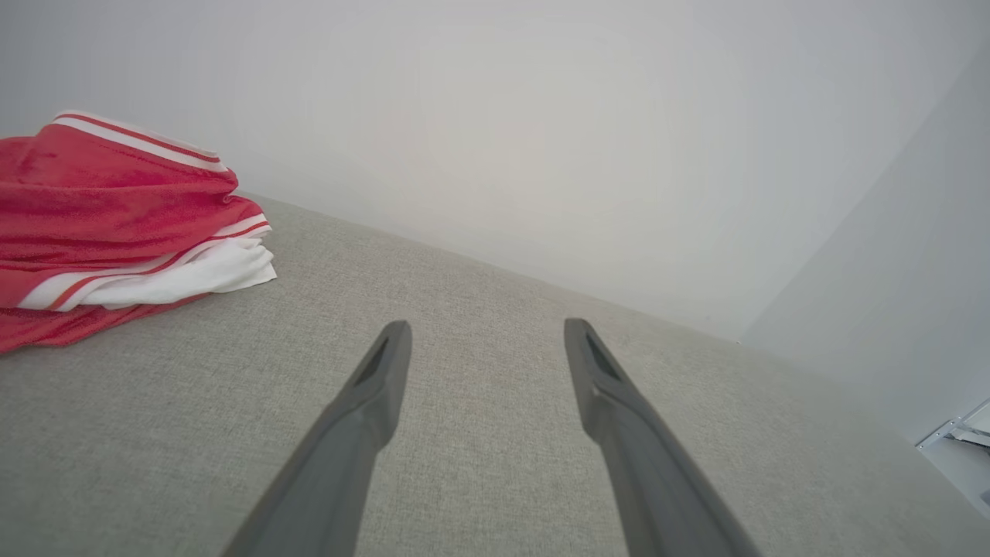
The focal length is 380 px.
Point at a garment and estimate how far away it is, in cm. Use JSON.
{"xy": [128, 230], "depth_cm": 21.6}
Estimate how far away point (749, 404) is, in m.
0.369
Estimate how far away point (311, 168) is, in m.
0.551
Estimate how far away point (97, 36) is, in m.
0.451
